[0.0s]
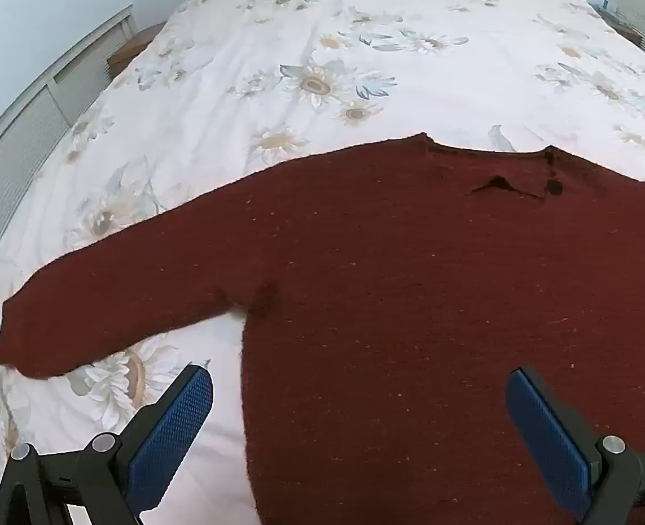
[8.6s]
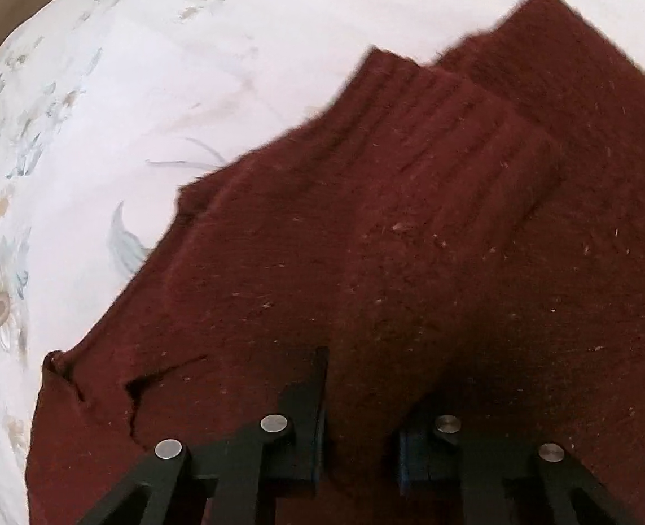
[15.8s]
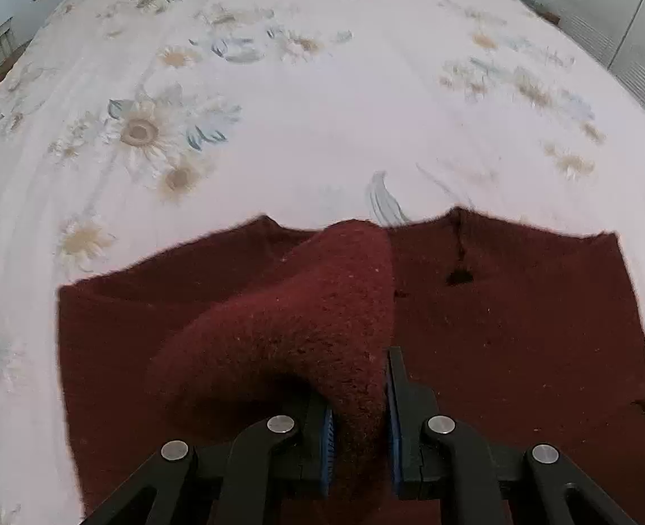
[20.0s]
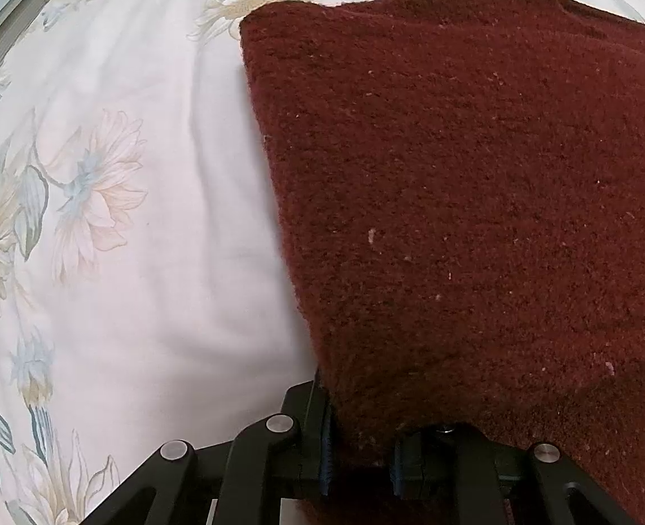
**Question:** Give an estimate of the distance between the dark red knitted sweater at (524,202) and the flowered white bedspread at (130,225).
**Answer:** 15.5 cm

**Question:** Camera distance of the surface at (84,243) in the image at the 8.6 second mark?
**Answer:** 17.1 cm

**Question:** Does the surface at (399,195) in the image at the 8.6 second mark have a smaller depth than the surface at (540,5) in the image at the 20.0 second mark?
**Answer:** Yes

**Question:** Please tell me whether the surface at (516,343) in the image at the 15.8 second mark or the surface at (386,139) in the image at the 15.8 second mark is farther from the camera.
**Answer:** The surface at (386,139) in the image at the 15.8 second mark

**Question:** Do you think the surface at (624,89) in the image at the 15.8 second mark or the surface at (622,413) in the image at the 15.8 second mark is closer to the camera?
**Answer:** The surface at (622,413) in the image at the 15.8 second mark

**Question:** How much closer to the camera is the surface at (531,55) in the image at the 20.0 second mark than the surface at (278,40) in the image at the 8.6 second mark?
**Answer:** 4.0 cm

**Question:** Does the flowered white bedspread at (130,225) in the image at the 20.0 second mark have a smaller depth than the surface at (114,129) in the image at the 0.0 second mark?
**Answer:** Yes

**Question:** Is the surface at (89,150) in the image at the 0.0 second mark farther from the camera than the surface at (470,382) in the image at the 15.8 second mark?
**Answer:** Yes

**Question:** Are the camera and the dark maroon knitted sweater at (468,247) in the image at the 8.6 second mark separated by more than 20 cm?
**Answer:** No

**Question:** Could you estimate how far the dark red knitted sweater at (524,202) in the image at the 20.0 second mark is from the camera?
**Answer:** 9.7 cm

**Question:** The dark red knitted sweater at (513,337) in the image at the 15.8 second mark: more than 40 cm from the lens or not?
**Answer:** No

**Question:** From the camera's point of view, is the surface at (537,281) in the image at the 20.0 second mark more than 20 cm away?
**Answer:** No

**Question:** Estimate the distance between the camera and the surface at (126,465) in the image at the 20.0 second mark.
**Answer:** 10.6 cm

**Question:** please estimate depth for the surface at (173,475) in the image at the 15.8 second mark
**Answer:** 5.6 cm

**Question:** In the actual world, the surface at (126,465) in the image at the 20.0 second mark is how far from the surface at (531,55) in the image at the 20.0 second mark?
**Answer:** 24.5 cm

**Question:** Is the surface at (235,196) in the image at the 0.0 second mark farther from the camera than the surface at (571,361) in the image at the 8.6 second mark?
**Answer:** Yes

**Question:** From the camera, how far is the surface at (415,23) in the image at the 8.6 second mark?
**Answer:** 13.2 cm

